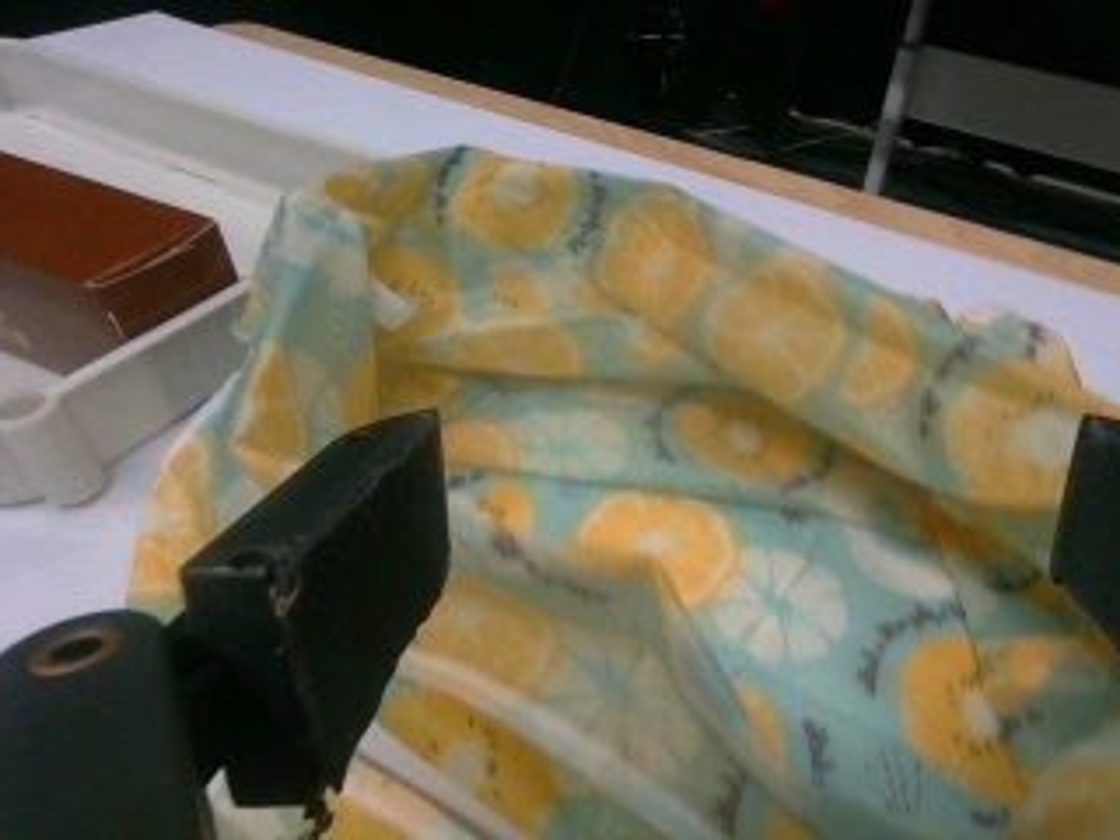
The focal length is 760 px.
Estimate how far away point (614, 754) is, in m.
0.169
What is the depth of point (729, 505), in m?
0.260
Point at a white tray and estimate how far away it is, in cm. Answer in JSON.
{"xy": [33, 428], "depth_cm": 21.4}
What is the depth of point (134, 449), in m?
0.255
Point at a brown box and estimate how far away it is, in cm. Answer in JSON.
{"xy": [75, 260], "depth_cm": 23.7}
